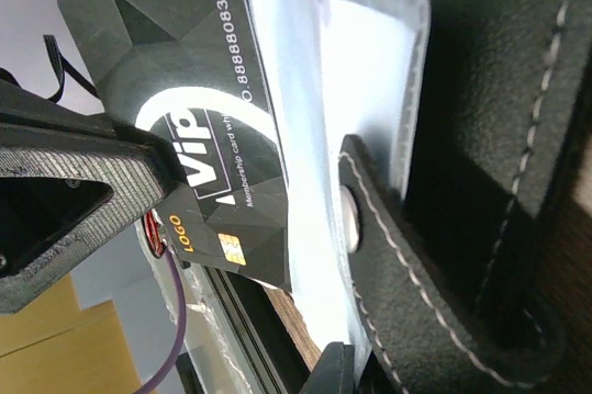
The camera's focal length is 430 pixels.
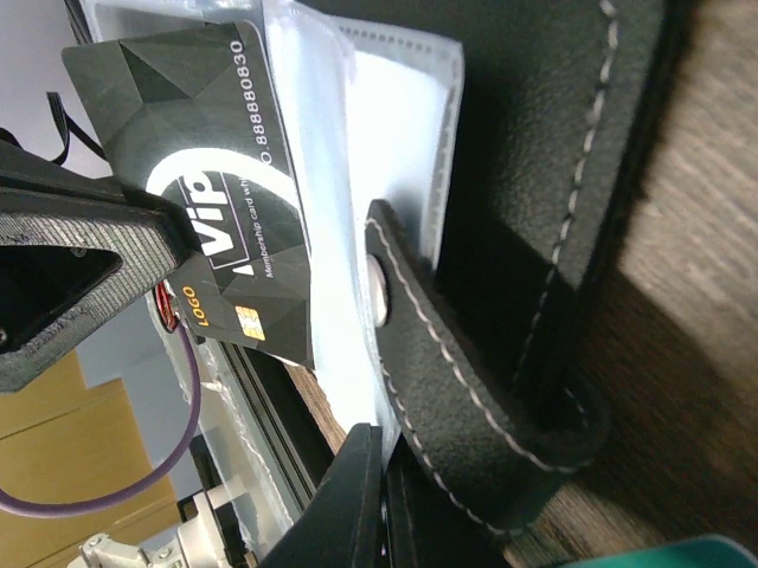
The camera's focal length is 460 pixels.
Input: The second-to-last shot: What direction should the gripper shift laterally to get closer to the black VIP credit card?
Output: left
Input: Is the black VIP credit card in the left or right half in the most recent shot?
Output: left
